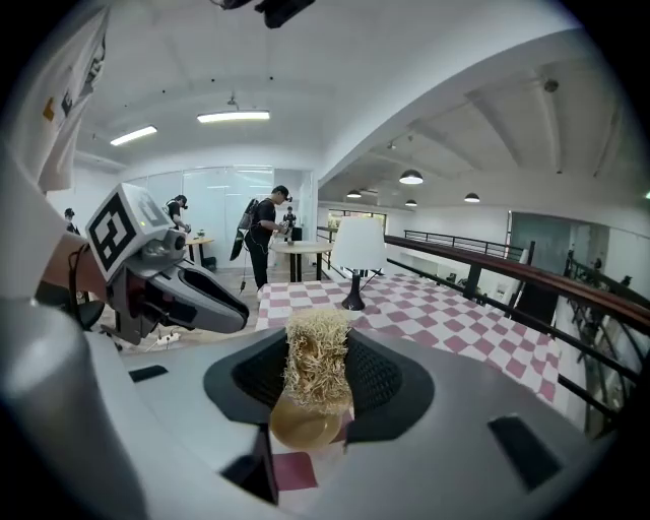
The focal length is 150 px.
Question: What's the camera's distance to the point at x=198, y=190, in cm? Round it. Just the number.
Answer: 283

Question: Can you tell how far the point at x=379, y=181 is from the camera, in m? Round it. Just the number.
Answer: 5.66

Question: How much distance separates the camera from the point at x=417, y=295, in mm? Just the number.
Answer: 701

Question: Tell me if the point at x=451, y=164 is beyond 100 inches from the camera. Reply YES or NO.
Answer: YES

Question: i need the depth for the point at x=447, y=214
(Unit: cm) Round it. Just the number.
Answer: 501

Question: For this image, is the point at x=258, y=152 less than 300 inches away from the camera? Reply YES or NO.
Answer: YES

